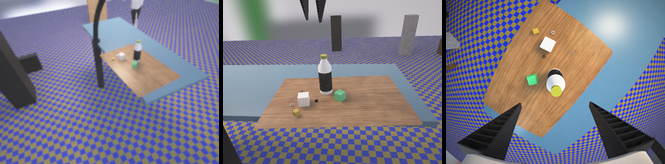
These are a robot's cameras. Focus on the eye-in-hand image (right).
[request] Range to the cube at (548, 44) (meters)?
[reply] 0.385 meters
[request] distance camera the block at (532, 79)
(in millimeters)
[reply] 434 millimeters
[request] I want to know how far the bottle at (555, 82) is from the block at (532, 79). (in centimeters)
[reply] 15.2 centimeters
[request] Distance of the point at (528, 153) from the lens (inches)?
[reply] 62.3 inches
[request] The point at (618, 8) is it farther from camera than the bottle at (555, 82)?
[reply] Yes
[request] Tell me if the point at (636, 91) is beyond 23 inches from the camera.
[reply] Yes
